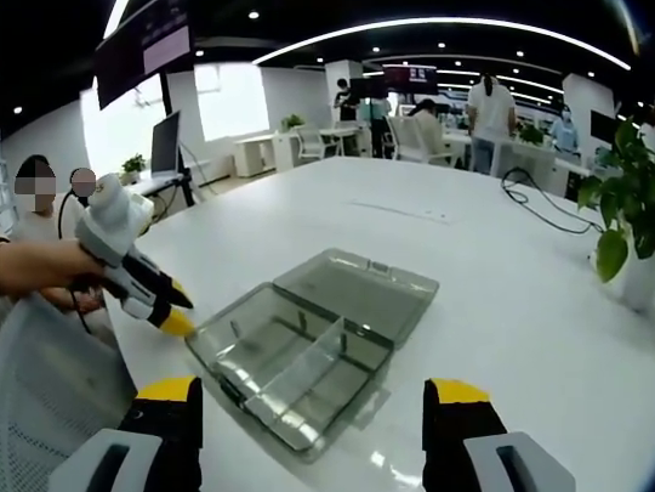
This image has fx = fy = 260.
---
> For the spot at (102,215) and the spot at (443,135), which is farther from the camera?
The spot at (443,135)
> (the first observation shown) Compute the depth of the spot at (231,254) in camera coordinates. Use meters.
About 0.450 metres
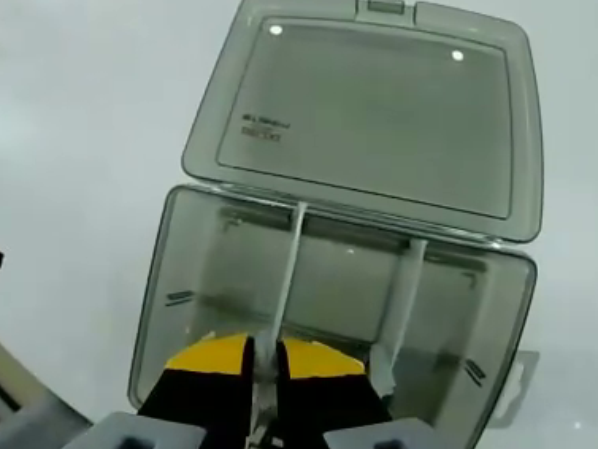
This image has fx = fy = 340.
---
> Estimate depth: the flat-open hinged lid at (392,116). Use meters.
About 0.145 metres
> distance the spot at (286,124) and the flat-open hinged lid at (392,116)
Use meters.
About 0.050 metres
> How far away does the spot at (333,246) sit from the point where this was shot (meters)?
About 0.171 metres
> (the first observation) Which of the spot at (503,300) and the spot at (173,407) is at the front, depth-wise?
The spot at (173,407)
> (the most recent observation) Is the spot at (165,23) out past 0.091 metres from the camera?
Yes
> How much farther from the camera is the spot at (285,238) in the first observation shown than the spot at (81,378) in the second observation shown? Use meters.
0.286 metres
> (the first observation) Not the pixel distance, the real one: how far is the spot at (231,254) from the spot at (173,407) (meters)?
About 0.375 metres
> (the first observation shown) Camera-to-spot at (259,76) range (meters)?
About 4.684 metres
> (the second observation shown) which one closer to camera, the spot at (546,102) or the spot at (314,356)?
The spot at (314,356)
